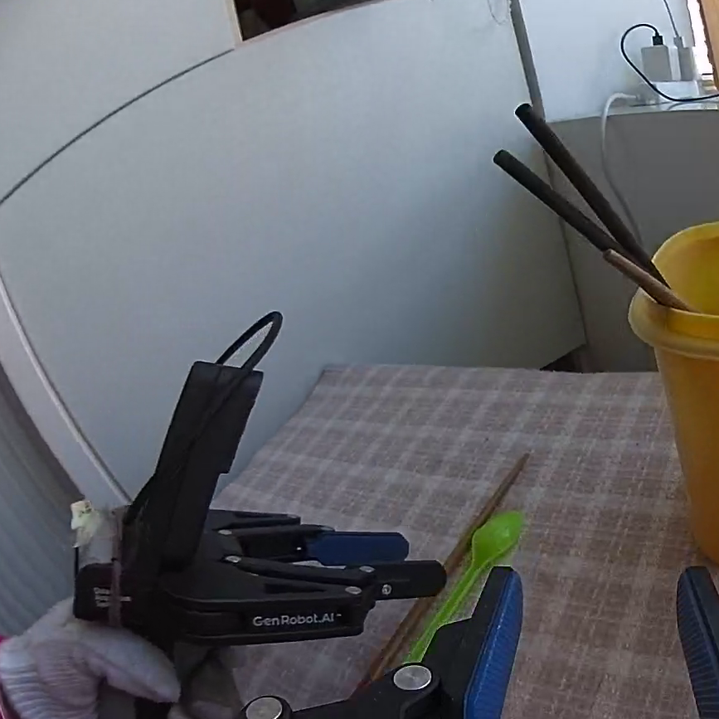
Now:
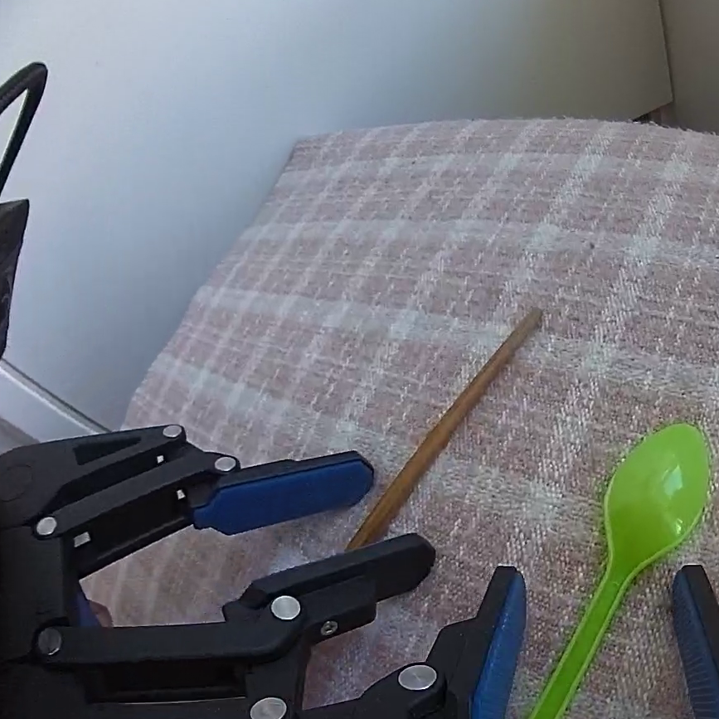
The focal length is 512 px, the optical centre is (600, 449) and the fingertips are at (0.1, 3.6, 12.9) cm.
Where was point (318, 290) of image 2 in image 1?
[344, 457]
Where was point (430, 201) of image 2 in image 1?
[409, 415]
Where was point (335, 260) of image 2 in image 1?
[355, 443]
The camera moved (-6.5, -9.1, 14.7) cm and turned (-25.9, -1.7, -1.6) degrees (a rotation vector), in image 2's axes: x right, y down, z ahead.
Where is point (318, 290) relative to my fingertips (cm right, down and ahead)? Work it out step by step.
Same point in image 1: (344, 457)
Lens distortion: too large to triangulate
Estimated depth ≈ 19.4 cm
Right of the camera ≈ -12.5 cm
Down from the camera ≈ -7.1 cm
Offset = (right, down, depth) - fingertips = (-12.5, -7.1, 19.4) - (0.1, 3.6, 12.9) = (-12.6, -10.7, 6.5) cm
Is that point where the fingertips would close? no
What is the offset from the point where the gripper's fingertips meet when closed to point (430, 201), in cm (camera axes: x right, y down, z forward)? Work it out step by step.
Same point in image 1: (409, 415)
Lens distortion: too large to triangulate
Estimated depth ≈ 20.2 cm
Right of the camera ≈ -7.7 cm
Down from the camera ≈ -11.2 cm
Offset = (right, down, depth) - fingertips = (-7.7, -11.2, 20.2) - (0.1, 3.6, 12.9) = (-7.8, -14.8, 7.3) cm
Is that point where the fingertips would close? no
